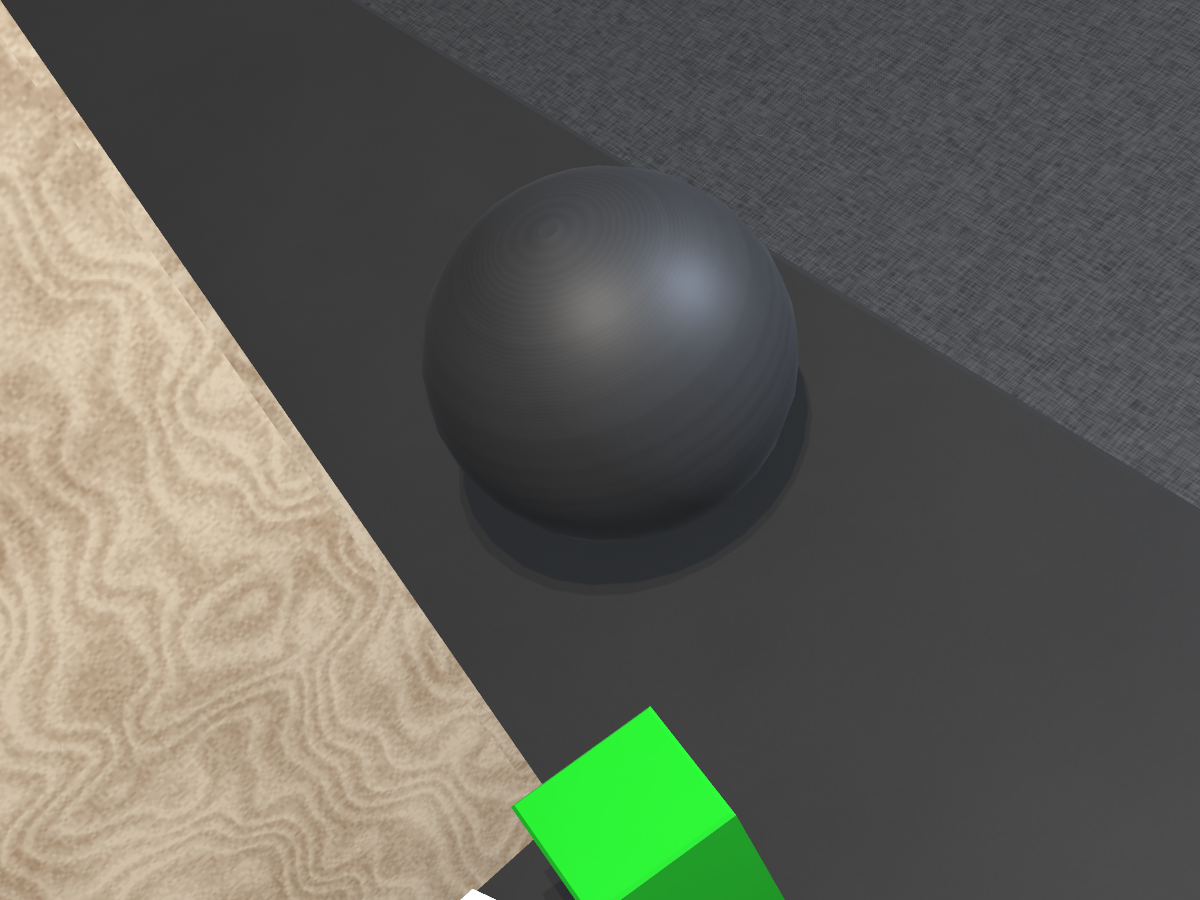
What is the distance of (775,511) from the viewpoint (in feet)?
1.50

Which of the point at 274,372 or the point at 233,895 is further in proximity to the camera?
the point at 274,372

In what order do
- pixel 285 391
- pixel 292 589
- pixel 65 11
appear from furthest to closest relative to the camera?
pixel 65 11 > pixel 285 391 > pixel 292 589

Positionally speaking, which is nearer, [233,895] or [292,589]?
[292,589]

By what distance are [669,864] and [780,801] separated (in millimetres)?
50

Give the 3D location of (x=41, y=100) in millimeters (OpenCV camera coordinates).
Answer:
(-69, -43, 288)

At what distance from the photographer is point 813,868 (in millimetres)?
406

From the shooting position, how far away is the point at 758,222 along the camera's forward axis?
1.59 m

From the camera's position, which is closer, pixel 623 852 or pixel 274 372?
pixel 623 852

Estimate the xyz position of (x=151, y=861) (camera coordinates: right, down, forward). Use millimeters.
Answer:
(-71, 65, 369)

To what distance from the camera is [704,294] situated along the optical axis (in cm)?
41.5

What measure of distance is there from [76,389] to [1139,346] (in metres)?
1.18

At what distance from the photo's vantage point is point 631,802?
1.245 feet

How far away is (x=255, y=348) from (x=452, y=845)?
0.16 metres

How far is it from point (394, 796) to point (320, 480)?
6.7 cm

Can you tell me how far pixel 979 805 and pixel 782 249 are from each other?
3.870 feet

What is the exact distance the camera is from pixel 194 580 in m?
0.34

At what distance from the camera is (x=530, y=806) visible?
0.39 m

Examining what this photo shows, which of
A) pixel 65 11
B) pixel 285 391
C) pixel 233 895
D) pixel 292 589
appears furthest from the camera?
pixel 65 11

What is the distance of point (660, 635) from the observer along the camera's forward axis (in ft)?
1.47

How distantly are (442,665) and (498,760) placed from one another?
23mm

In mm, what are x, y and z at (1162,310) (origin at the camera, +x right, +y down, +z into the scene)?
(346, -86, 1432)

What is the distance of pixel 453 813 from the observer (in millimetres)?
410
